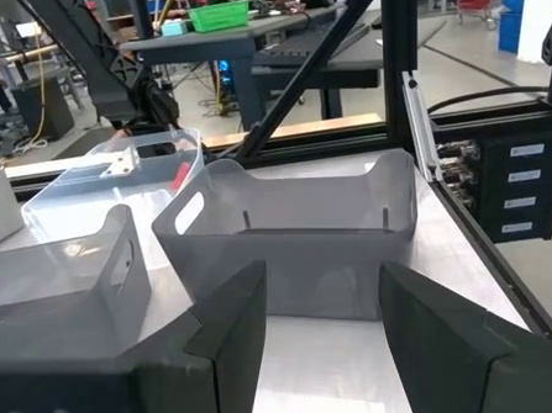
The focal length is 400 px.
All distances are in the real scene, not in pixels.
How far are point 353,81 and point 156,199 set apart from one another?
1.682 feet

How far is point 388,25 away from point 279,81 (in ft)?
1.337

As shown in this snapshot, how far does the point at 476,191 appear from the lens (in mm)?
583

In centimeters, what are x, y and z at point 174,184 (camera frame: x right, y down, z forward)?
(-14.2, -3.1, 56.8)

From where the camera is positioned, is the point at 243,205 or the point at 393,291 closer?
the point at 393,291

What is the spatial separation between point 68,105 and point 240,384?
4549 millimetres

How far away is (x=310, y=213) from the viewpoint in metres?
0.407

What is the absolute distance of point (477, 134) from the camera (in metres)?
0.544

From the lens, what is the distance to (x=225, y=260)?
0.998 feet

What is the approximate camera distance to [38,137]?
3.654 metres

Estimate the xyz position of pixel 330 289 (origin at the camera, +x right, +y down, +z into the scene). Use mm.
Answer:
(40, 61, 294)

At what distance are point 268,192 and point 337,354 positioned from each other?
0.602ft

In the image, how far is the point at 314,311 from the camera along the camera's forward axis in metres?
0.310

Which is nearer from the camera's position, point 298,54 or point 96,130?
point 298,54

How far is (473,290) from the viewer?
0.310 metres

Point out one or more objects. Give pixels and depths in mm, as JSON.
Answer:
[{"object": "dark grey basket", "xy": [296, 239], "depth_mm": 276}]

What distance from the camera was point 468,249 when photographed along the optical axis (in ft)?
1.159

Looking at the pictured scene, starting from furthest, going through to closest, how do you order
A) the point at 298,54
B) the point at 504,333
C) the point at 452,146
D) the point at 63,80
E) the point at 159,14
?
1. the point at 63,80
2. the point at 159,14
3. the point at 298,54
4. the point at 452,146
5. the point at 504,333
